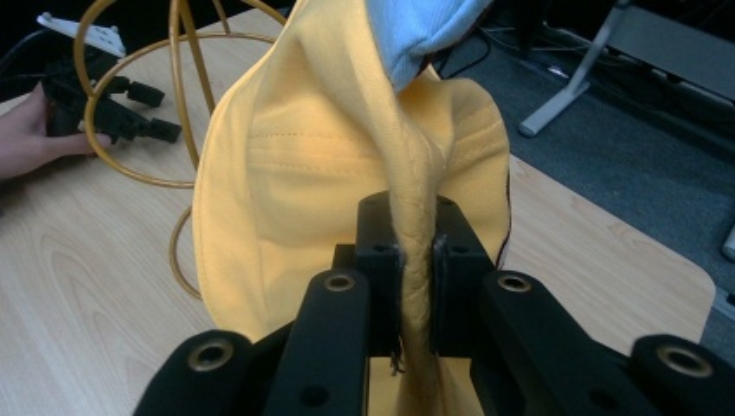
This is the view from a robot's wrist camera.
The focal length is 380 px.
Input: Is the camera more than 21 cm away from the yellow fabric seen at 415,260?
Output: no
Input: Point to the cap, then give the depth in cm.
Output: 286,208, 13.8 cm
